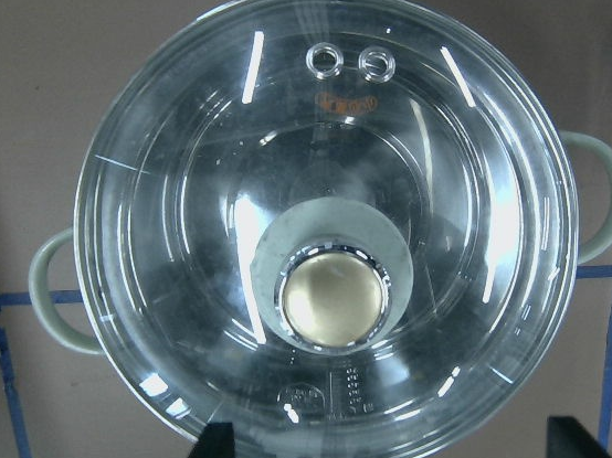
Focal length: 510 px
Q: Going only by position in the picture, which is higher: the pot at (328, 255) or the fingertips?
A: The pot at (328, 255)
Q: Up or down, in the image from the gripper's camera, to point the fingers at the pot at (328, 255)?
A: Up
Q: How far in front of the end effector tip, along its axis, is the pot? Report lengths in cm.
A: 3.7 centimetres
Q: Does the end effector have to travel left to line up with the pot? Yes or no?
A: Yes
